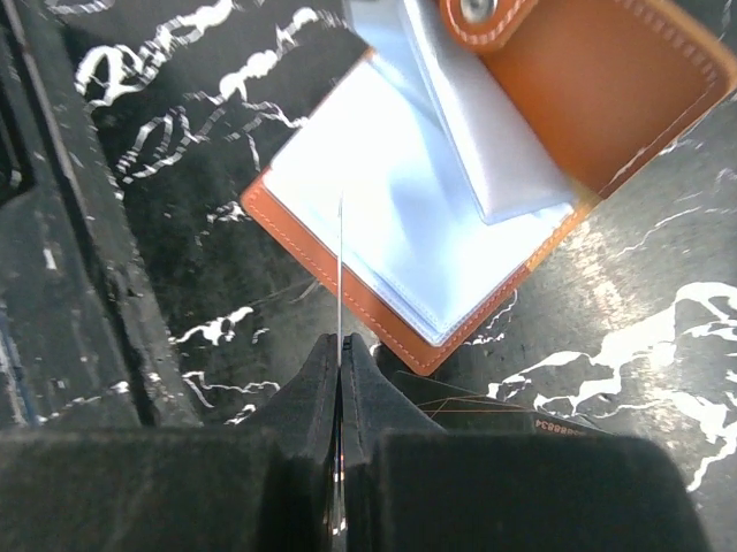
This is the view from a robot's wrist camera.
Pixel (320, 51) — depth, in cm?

Maybe 20.5 cm.

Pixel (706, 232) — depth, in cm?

Maybe 17.2 cm.

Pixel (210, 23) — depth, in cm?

Maybe 21.8 cm.

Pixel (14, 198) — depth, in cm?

Maybe 25.2 cm.

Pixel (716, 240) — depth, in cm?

Maybe 17.2 cm.

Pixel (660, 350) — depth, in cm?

Maybe 17.7 cm.

